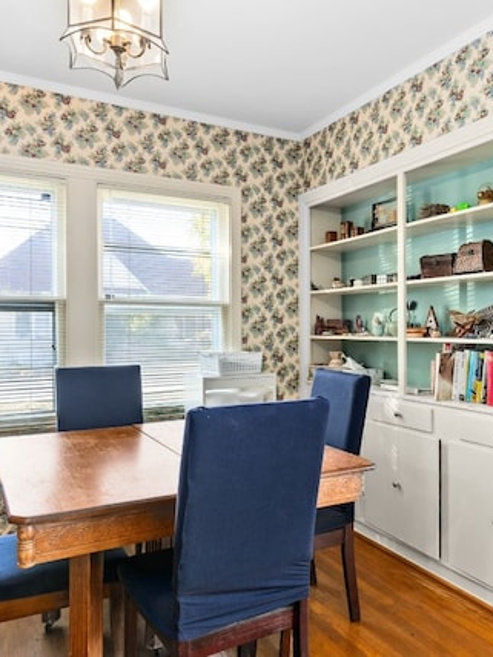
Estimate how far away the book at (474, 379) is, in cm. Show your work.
Opposite edges: (476, 351), (473, 401)
Real size ≈ 24.6 cm
Apparent size = √((476 − 473)² + (401 − 351)²) = 50 px
Focal length ≈ 560 px
Distance = focal length × real size ÷ apparent size = 560 × 24.6 ÷ 50 = 275.5 cm
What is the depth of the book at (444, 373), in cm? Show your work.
Opposite edges: (445, 344), (443, 400)
Real size ≈ 28.7 cm
Apparent size = √((445 − 443)² + (400 − 344)²) = 56 px
Distance = focal length × real size ÷ apparent size = 560 × 28.7 ÷ 56 = 287.0 cm
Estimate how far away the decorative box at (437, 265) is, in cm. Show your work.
Opposite edges: (419, 267), (454, 264)
Real size ≈ 18.9 cm
Apparent size = √((454 − 419)² + (267 − 264)²) = 35 px
Distance = focal length × real size ÷ apparent size = 560 × 18.9 ÷ 35 = 302.4 cm
